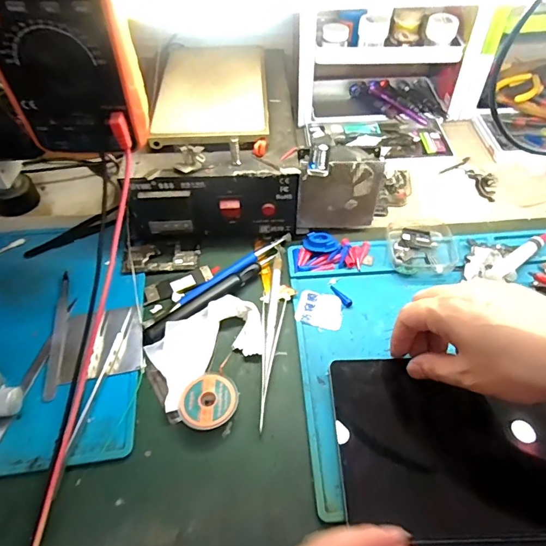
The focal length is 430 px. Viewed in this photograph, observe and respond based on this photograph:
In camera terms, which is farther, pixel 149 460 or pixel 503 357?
pixel 149 460

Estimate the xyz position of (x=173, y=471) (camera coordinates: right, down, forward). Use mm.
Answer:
(-71, 141, 305)

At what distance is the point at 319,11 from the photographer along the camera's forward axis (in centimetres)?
48.9

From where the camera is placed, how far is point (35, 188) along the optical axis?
45.9 cm

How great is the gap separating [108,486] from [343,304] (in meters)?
0.23

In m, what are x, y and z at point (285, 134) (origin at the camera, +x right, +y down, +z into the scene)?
(0.013, -0.137, 0.424)

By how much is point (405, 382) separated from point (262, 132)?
0.811ft

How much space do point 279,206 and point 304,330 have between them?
0.12 m

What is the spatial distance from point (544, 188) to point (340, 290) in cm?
28.5

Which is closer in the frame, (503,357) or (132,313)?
(503,357)

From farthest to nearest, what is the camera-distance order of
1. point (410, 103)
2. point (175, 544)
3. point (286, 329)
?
1. point (410, 103)
2. point (286, 329)
3. point (175, 544)

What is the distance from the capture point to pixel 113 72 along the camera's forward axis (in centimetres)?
27.3

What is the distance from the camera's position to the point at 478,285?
28.5 cm

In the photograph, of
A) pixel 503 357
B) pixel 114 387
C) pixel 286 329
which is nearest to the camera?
pixel 503 357

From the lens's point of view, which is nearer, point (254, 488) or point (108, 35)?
point (108, 35)

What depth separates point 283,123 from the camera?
0.43m

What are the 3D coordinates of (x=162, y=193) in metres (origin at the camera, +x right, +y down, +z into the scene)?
(-0.101, -0.073, 0.392)

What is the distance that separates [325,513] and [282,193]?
262 mm

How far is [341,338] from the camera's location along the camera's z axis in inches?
14.51

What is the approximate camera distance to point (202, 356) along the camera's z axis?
1.180ft

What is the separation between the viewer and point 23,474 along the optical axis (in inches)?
11.85

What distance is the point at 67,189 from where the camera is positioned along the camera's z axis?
459mm

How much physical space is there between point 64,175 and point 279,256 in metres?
0.27
